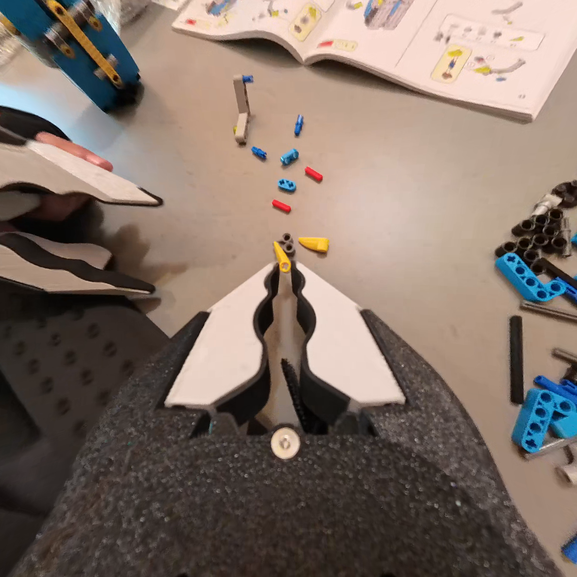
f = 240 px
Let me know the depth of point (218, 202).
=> about 8.0 inches
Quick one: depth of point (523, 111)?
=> about 6.4 inches
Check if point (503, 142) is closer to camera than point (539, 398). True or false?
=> false
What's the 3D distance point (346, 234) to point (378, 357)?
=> about 4.6 inches
